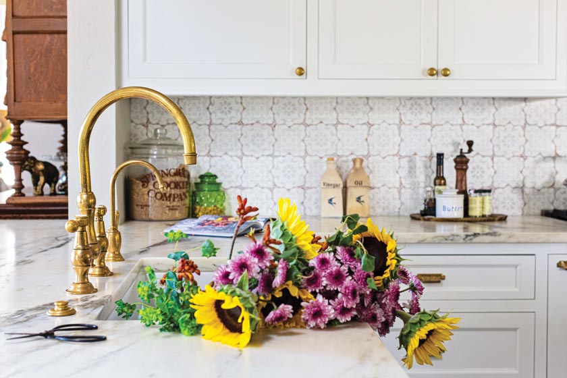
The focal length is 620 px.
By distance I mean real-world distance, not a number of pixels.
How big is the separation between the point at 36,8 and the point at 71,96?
46 centimetres

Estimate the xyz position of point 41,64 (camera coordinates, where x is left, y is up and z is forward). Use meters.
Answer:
(1.01, 0.52, 2.59)

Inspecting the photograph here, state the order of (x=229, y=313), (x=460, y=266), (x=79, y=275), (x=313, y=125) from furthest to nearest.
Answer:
(x=313, y=125) > (x=460, y=266) > (x=79, y=275) > (x=229, y=313)

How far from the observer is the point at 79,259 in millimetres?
1280

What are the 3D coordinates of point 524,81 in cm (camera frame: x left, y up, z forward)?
(-97, 43, 251)

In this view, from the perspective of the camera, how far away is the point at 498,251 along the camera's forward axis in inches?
89.5

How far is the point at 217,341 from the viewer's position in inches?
37.7

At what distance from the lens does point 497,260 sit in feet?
7.45

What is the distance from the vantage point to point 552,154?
286 cm

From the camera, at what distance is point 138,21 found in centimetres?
244

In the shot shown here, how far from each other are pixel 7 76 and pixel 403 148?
1734mm

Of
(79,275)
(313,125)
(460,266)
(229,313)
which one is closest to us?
(229,313)

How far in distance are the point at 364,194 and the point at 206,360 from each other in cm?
190

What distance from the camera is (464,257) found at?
7.43 ft

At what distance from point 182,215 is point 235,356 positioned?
1.78 m

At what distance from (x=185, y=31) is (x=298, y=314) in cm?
169

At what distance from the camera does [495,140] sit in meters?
2.84

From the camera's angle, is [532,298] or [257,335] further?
[532,298]

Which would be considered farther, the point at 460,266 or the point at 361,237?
the point at 460,266

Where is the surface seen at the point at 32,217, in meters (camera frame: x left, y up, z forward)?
(1.08, -0.12, 2.67)

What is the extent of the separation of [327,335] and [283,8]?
1.73 meters

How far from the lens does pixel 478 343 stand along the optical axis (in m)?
2.28
